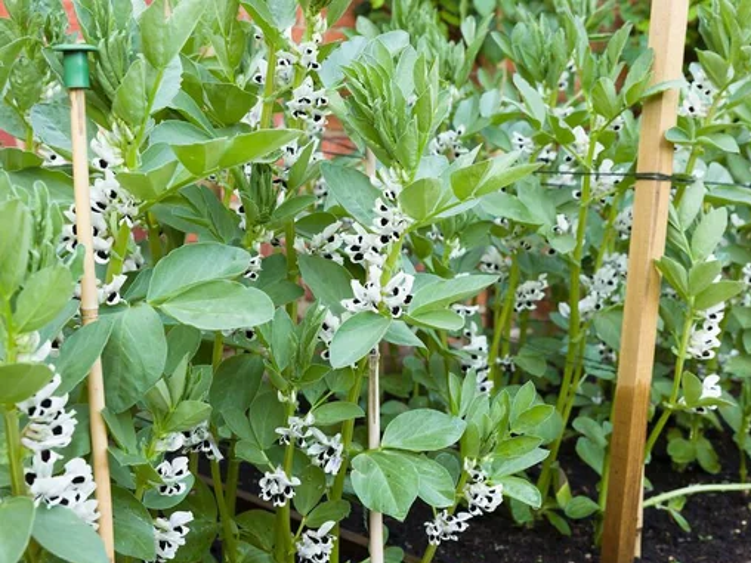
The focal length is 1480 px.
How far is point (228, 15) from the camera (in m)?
1.871
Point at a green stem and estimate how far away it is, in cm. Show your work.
Pixel: (572, 336)
Endpoints: (543, 501), (593, 141)
Apparent size = sqrt((593 - 543)^2 + (501 - 141)^2) = 363 px
True size ≈ 59.1 cm
Depth = focal length * true size / apparent size = 1480 * 59.1 / 363 = 241.0 cm
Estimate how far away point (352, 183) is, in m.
1.811
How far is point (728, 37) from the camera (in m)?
2.237
